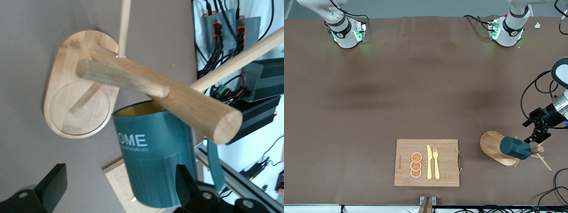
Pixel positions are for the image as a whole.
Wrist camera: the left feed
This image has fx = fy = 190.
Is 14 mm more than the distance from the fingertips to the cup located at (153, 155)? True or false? false
